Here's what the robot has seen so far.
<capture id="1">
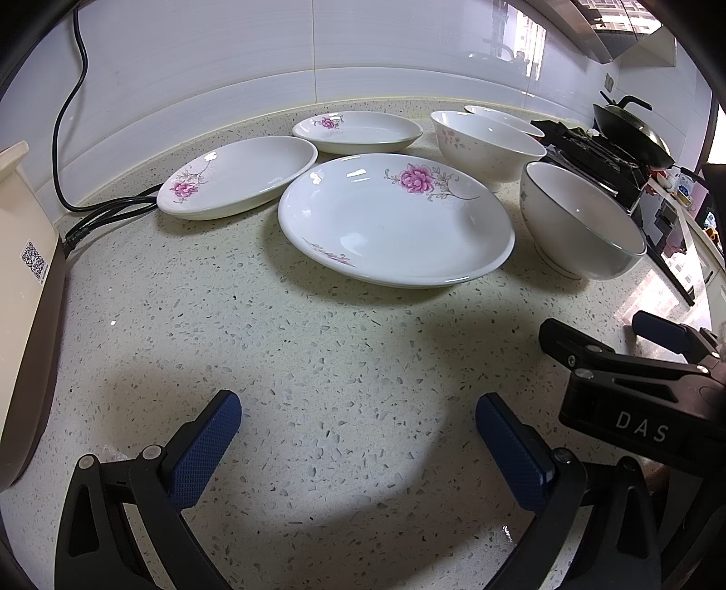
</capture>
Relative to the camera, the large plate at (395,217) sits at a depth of 0.193 m.
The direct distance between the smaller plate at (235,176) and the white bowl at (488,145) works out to 0.238 m.
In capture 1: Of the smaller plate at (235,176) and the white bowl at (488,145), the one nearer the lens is the white bowl.
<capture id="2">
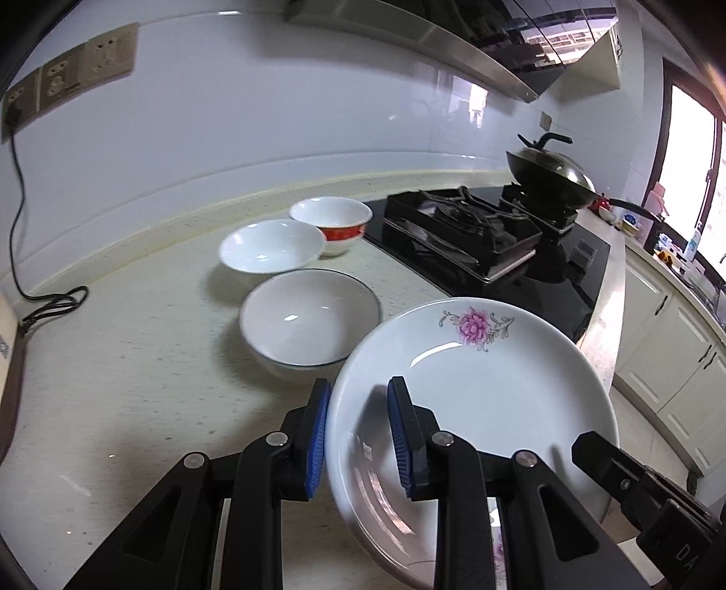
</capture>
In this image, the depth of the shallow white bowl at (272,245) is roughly 0.318 m.
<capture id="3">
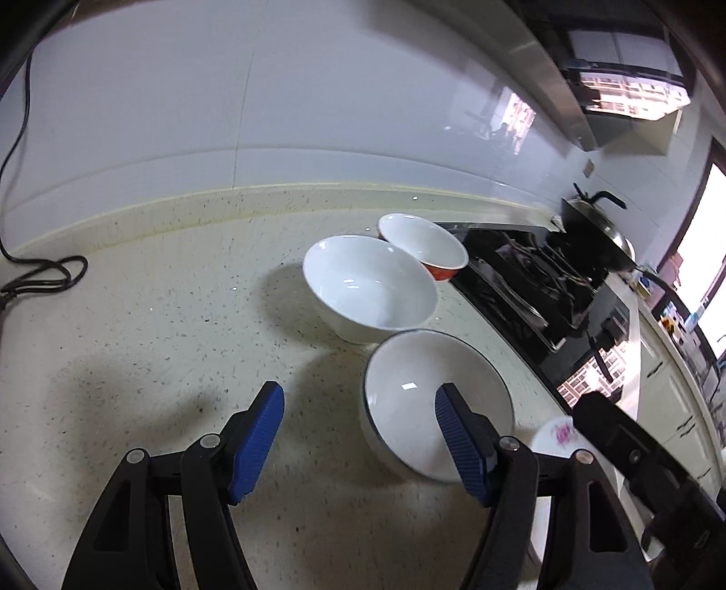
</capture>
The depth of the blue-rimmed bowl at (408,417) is 0.194 m.
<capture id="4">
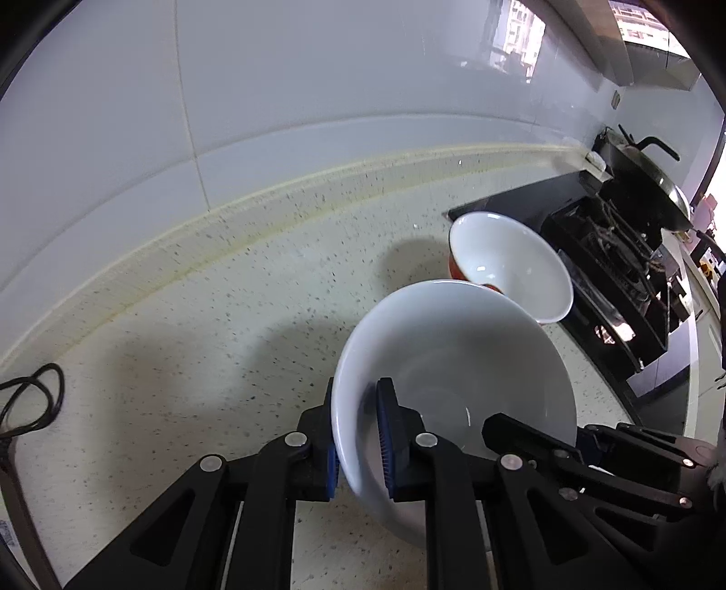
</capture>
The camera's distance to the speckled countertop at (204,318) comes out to 0.197 m.
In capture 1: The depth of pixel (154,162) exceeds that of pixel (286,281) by 0.073 m.
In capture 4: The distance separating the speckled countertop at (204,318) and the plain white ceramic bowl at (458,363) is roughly 0.184 m.
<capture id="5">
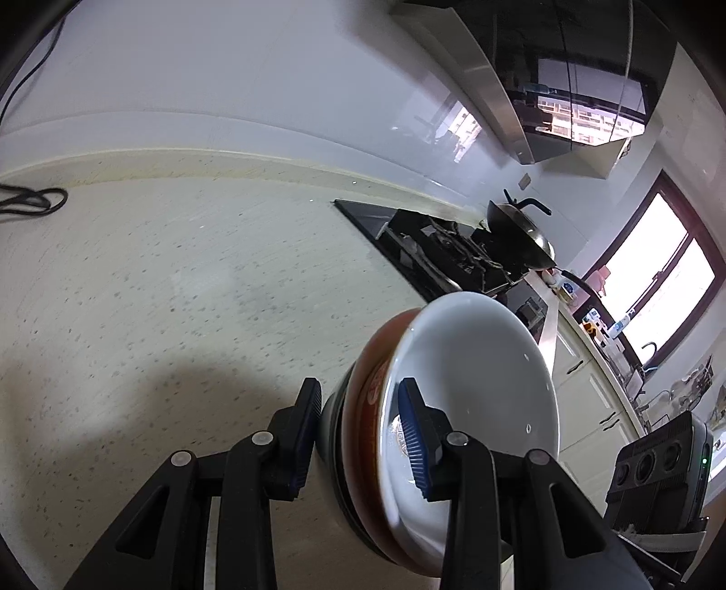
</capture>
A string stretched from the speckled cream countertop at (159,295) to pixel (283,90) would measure 0.346 m.
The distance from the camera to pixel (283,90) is 0.311 m.
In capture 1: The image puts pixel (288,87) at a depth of 0.266 m.
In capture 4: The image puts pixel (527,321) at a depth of 0.120 m.
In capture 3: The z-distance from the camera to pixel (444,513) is 0.157 m.
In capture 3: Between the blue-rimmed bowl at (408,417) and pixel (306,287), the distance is 0.160 m.
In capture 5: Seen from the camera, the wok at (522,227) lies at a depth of 0.701 m.
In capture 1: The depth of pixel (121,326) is 0.136 m.
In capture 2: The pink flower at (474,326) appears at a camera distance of 0.153 m.
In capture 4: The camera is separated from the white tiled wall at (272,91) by 0.161 m.
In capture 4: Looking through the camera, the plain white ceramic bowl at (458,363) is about 0.148 m away.
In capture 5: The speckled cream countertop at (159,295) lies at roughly 0.189 m from the camera.
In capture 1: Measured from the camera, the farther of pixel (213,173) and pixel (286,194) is pixel (213,173).
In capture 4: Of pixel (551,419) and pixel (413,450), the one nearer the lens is pixel (413,450).
